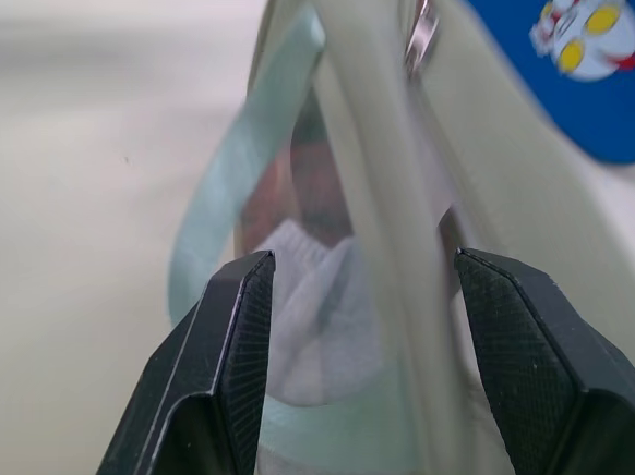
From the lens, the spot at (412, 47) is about 5 inches away.
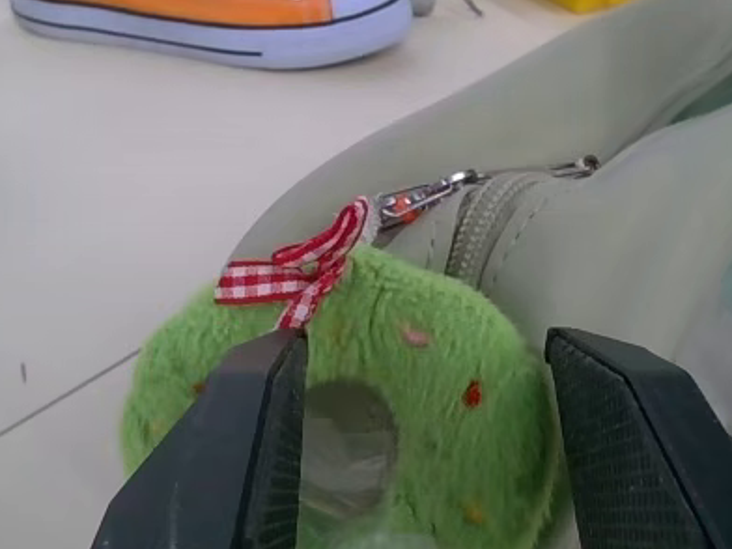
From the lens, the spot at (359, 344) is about 4 inches away.
